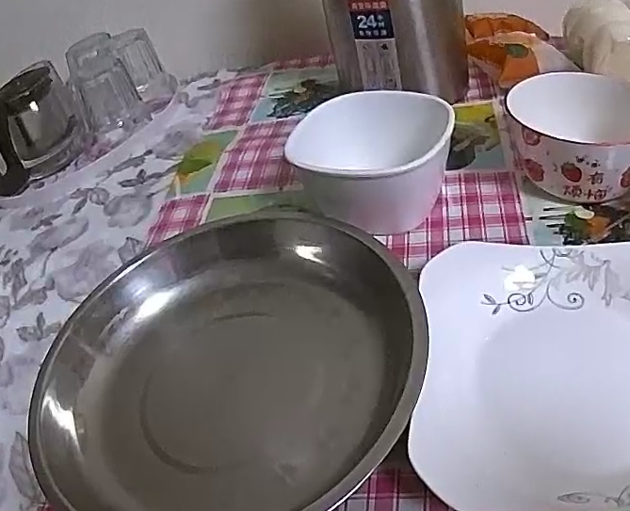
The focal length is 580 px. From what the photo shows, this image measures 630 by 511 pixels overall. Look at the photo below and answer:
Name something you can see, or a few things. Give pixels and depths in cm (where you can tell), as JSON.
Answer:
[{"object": "steel round plate", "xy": [226, 385], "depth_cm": 33.0}, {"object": "plain white bowl", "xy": [372, 161]}, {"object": "white square plate", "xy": [579, 375], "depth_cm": 27.3}, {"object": "strawberry bowl", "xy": [584, 150], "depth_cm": 33.7}]

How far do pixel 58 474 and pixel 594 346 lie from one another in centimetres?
30.1

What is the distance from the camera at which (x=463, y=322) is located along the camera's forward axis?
0.307m

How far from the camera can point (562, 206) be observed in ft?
1.272

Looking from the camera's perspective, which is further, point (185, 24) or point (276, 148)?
point (185, 24)

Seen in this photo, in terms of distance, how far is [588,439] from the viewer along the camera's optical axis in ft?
0.803

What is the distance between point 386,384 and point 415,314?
40mm

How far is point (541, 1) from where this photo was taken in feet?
2.042

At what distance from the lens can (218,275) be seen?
39.8 cm

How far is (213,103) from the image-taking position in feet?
2.127

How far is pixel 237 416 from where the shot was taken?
1.021ft

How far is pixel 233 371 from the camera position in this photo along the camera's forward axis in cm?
33.7

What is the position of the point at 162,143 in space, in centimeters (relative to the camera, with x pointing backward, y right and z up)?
(-60.1, -16.4, 12.3)

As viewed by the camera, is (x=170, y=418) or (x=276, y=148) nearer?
(x=170, y=418)

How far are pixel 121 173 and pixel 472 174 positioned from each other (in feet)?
1.150

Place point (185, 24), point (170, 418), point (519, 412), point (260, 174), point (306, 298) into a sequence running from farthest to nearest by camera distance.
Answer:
point (185, 24), point (260, 174), point (306, 298), point (170, 418), point (519, 412)

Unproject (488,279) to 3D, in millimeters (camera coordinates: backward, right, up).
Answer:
(-319, 98, -13)

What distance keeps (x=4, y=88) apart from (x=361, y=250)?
1.645ft
